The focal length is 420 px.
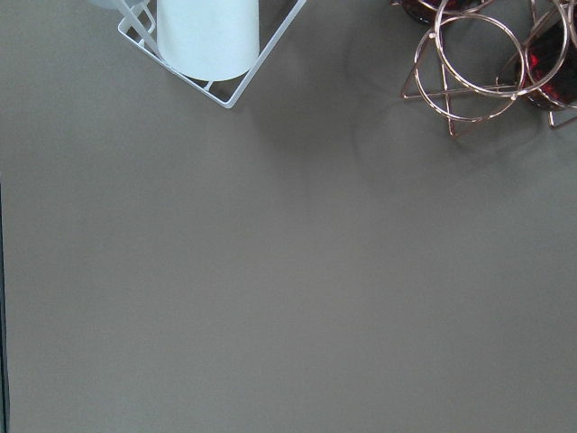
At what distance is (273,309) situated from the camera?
390mm

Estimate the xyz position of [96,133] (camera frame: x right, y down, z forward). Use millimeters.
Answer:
(-189, -84, 413)

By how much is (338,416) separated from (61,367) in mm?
266

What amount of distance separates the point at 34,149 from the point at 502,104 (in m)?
0.452

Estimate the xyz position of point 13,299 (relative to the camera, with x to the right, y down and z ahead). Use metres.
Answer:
(-0.270, 0.079, 0.408)

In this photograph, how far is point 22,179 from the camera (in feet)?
1.363

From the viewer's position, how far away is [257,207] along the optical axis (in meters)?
0.397

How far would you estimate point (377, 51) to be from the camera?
39.8cm

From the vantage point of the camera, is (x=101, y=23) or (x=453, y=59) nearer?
(x=453, y=59)

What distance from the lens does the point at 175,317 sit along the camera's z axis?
396 mm

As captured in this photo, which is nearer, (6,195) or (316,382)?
(316,382)

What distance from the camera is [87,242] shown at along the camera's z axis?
406 millimetres

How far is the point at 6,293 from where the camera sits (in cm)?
40.9

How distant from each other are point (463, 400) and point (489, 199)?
0.593ft

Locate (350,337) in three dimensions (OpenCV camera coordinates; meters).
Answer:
(0.056, 0.108, 0.383)

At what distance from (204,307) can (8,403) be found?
8.37 inches

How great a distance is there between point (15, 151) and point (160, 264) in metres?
0.188

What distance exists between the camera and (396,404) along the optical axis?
1.234ft

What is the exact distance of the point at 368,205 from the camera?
38.9 centimetres

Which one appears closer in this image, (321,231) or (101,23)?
(321,231)

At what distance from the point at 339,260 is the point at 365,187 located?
0.072 m
